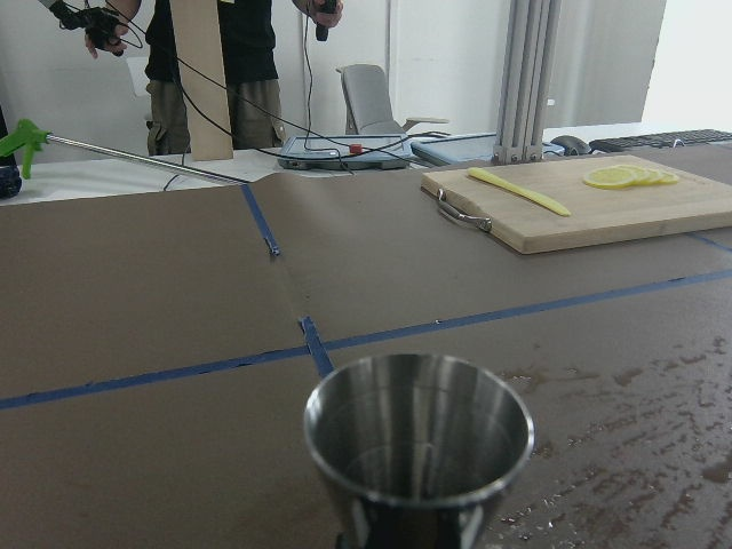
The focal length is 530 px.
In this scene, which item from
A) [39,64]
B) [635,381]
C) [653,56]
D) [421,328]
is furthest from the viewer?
[653,56]

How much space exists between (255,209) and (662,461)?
46.5 cm

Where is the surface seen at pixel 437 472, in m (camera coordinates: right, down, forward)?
(0.027, 0.074, 0.200)

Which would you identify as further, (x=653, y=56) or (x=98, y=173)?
(x=653, y=56)

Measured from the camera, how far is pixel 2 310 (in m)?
0.399

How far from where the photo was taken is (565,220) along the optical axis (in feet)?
1.697

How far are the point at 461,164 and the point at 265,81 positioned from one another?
106.3cm

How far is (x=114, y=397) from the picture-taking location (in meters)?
0.307

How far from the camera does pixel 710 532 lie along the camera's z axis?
0.742 ft

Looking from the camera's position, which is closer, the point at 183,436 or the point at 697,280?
the point at 183,436

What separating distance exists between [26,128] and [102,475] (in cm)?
104.6

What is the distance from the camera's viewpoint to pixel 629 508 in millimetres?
237

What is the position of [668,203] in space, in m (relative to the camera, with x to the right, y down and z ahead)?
(0.323, -0.079, 0.566)

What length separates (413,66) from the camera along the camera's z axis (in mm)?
2658

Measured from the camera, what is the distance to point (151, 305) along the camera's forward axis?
0.403 metres

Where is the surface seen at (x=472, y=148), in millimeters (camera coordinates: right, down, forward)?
(246, -296, 1220)

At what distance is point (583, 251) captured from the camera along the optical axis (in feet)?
1.615

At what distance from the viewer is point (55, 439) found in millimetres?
277

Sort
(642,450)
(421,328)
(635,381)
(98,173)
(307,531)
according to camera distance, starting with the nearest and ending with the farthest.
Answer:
(307,531) < (642,450) < (635,381) < (421,328) < (98,173)

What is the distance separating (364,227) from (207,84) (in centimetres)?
80.3

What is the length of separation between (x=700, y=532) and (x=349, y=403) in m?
0.165

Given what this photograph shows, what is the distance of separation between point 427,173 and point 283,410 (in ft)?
1.459
